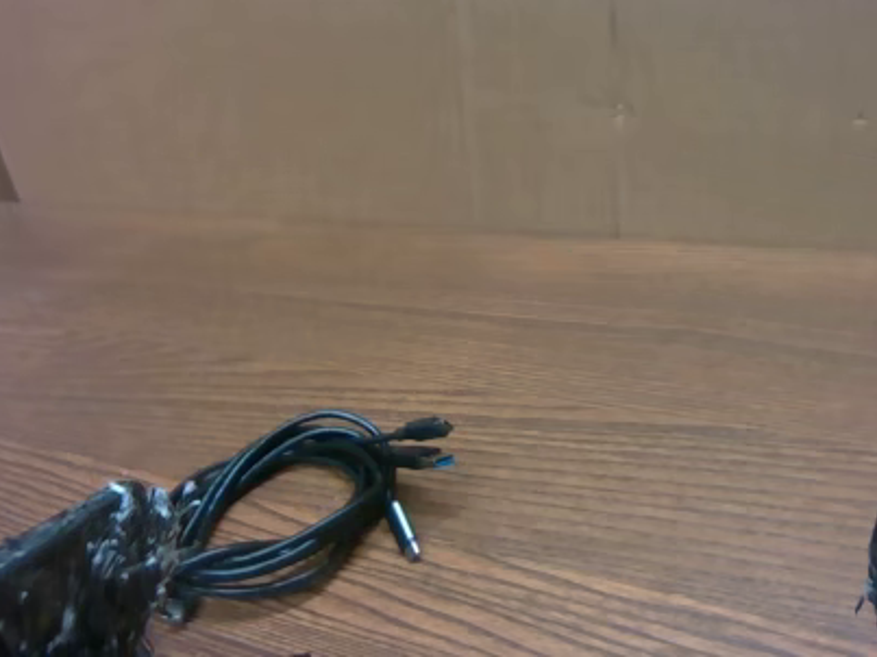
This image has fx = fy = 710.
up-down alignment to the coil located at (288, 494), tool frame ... Down by 20.0 centimetres
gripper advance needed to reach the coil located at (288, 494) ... 22.0 centimetres
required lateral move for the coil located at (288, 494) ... Left
